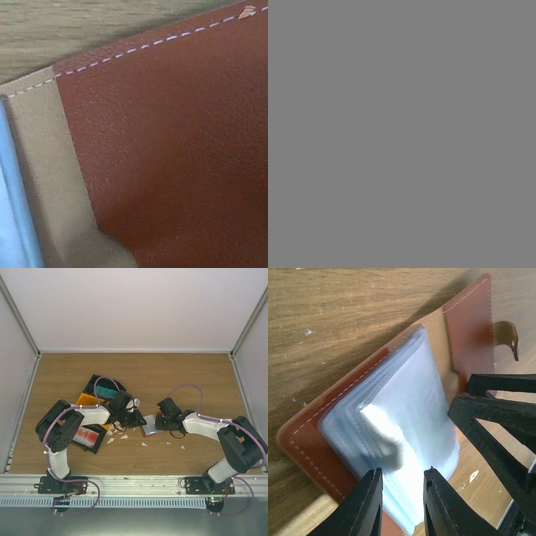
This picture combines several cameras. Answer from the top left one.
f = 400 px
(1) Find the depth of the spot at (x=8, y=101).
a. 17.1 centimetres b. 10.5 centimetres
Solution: b
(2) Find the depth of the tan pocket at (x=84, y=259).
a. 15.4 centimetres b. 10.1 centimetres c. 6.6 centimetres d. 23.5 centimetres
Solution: b
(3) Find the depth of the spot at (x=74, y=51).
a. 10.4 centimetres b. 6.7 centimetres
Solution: a
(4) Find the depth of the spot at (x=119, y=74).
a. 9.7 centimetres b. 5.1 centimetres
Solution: a
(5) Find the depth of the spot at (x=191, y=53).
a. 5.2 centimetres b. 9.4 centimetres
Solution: b
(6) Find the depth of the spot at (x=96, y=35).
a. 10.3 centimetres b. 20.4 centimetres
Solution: a
